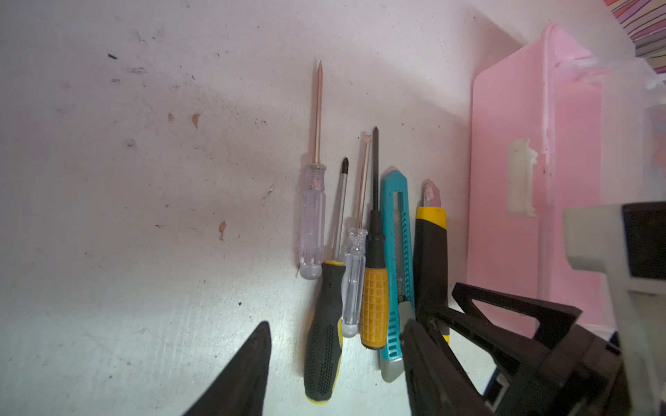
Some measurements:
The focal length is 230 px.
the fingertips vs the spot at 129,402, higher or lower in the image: higher
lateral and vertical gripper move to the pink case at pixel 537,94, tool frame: right by 17 centimeters, up by 8 centimeters
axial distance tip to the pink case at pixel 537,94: 15 centimeters
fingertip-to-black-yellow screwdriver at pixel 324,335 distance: 7 centimeters
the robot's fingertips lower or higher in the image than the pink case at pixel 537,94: lower
